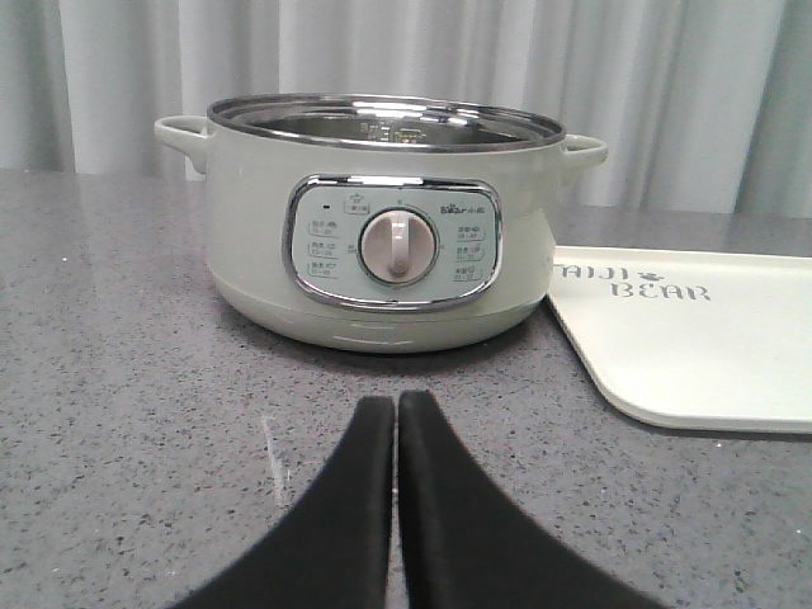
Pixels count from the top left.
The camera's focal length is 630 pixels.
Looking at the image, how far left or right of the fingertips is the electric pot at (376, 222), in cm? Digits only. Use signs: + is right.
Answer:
-0.4
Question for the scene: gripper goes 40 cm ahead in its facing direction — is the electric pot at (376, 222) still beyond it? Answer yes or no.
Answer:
no
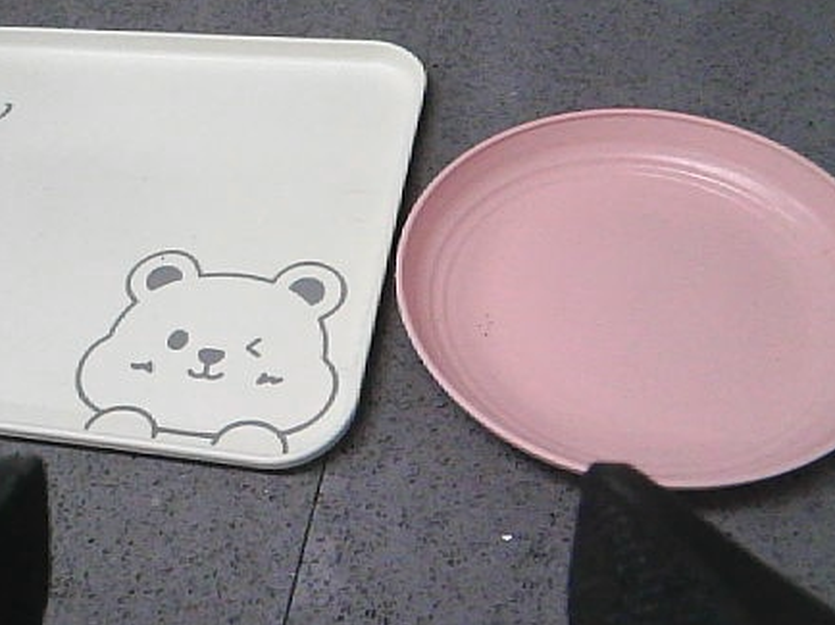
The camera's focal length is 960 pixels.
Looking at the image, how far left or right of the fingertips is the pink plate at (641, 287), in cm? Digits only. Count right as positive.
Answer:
14.1
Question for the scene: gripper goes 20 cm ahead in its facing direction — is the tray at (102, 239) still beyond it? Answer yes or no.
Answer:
yes
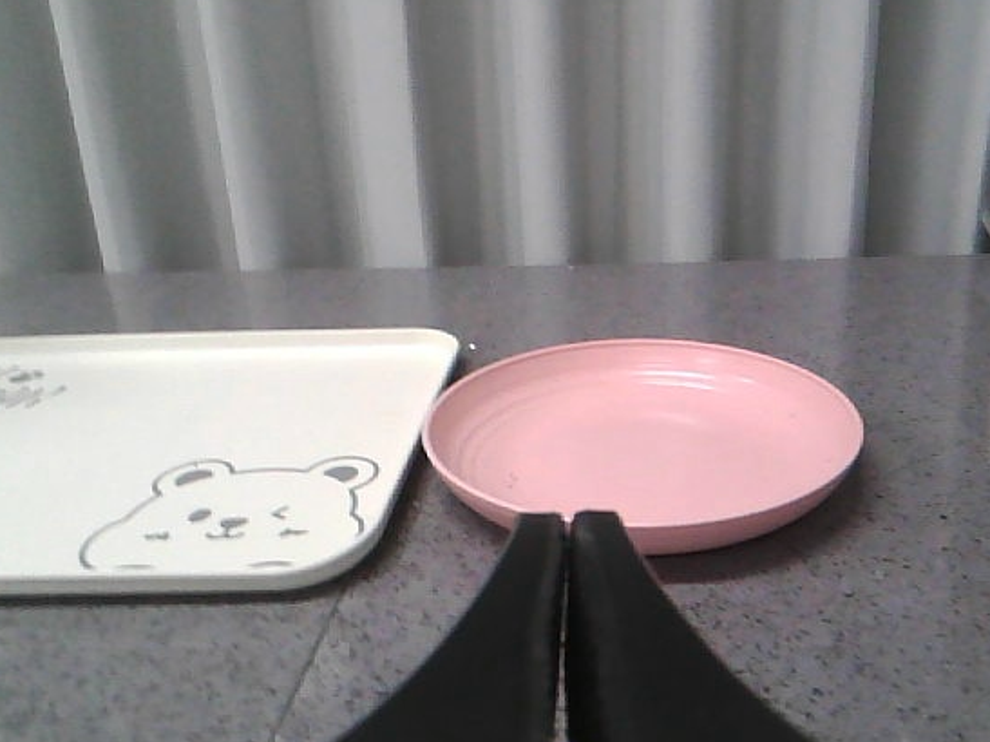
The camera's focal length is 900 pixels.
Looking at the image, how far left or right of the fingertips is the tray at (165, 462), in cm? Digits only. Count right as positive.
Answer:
-19.0
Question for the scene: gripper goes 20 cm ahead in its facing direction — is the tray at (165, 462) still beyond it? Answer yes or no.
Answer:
yes
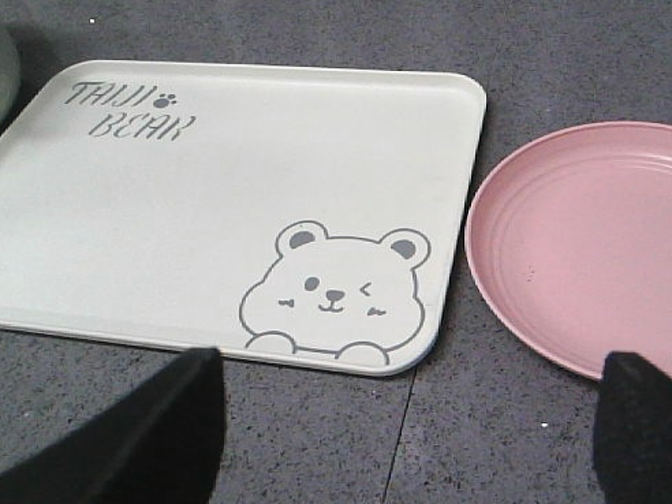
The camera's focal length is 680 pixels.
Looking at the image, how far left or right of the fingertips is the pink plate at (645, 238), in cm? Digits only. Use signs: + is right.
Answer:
14.2
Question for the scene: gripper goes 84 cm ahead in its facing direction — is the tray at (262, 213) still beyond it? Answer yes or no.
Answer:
no
